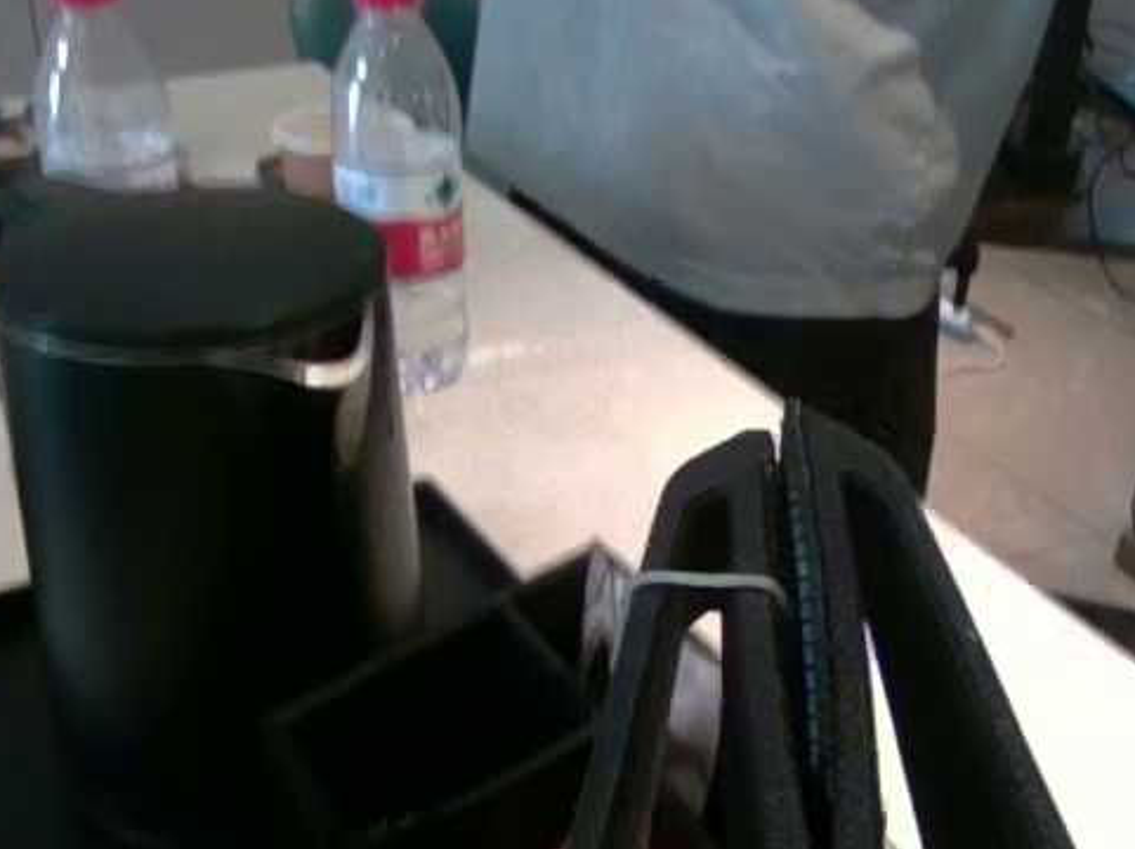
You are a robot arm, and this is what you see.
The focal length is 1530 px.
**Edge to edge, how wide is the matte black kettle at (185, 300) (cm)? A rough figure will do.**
12 cm.

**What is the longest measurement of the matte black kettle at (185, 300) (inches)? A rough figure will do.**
7 in.

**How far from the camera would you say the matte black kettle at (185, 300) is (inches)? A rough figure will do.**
17 in.

